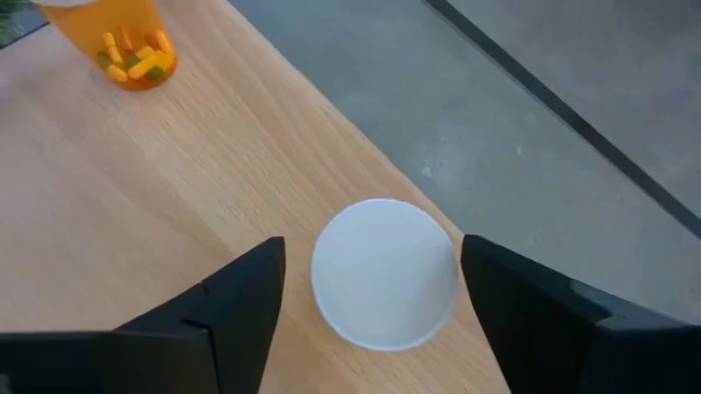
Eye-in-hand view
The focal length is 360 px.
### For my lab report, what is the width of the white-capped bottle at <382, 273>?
Approximately 0.044m

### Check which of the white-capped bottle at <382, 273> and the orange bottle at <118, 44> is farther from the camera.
The orange bottle

